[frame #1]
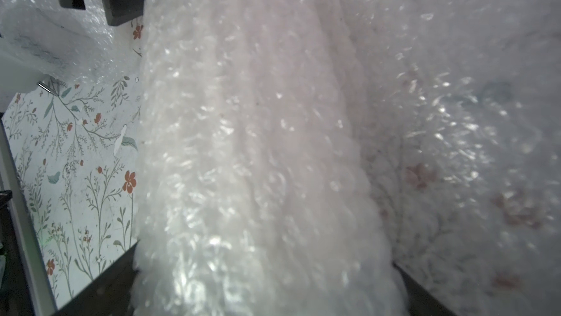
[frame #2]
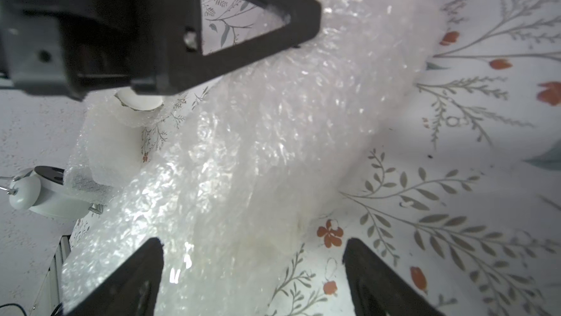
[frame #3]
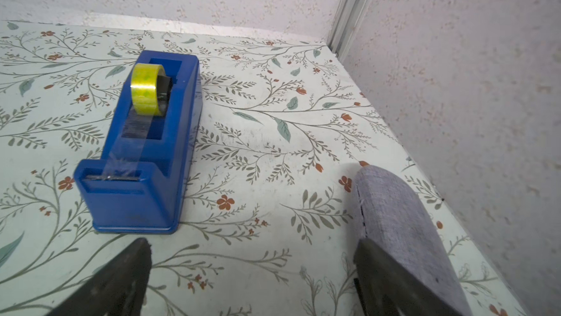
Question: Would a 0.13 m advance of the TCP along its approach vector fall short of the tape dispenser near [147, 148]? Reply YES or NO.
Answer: NO

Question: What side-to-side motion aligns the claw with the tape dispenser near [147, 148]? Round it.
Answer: left 0.08 m

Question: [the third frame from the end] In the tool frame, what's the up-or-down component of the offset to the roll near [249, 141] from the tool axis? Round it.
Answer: up 0.06 m

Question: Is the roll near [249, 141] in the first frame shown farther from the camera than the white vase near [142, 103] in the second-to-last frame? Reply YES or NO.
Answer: NO

